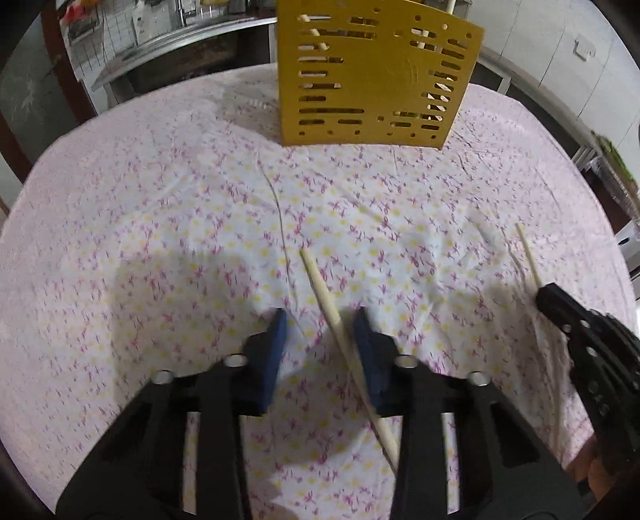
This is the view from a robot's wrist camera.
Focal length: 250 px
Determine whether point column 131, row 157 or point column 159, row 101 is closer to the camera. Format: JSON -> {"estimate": "point column 131, row 157"}
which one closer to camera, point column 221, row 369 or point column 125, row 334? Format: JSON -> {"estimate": "point column 221, row 369"}
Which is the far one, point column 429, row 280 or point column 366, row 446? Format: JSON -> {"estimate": "point column 429, row 280"}
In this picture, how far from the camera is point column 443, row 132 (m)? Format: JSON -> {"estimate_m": 0.184}
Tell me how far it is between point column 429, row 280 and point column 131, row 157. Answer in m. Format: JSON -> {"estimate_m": 0.266}
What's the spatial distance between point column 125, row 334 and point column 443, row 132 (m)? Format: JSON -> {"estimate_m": 0.286}
